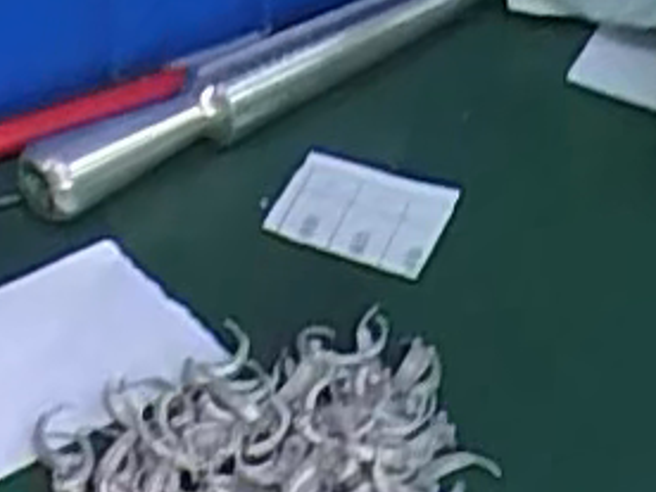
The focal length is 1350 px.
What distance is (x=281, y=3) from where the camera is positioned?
41.0 cm

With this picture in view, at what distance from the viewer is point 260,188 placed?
381 millimetres

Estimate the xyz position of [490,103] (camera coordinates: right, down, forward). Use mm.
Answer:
(50, -43, 423)

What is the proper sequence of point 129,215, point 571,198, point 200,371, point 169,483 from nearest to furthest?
point 169,483, point 200,371, point 129,215, point 571,198

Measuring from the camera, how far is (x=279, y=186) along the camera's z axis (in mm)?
379

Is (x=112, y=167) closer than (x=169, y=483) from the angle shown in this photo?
No

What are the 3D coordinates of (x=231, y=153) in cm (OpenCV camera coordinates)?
(-2.8, -2.7, 39.3)

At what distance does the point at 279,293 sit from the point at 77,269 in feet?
0.18

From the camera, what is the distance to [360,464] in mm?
308

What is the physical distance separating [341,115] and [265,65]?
2.7 centimetres

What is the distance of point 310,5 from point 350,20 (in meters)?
0.01

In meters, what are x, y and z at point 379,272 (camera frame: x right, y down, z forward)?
(0.014, 0.007, 0.369)

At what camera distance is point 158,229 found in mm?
373

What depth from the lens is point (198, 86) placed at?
0.38 meters

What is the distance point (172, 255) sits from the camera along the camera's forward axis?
370 millimetres

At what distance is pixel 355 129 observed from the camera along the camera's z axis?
39.7 centimetres

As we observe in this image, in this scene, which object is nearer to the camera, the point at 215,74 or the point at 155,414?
the point at 155,414

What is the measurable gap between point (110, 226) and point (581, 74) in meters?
0.17

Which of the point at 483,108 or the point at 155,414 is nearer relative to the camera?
the point at 155,414

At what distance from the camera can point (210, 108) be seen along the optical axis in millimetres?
388

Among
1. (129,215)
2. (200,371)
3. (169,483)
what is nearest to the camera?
(169,483)

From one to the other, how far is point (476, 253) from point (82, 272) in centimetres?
11.0

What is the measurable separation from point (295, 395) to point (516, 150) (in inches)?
5.10
